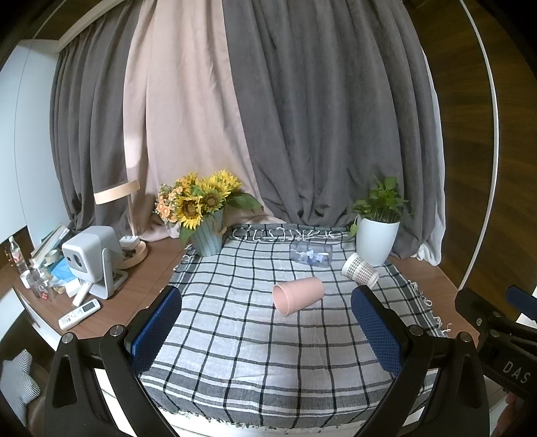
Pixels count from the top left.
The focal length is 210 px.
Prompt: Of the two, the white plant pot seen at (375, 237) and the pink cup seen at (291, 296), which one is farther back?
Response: white plant pot

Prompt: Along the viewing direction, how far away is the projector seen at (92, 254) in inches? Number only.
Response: 15.6

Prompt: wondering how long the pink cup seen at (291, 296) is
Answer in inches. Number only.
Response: 4.6

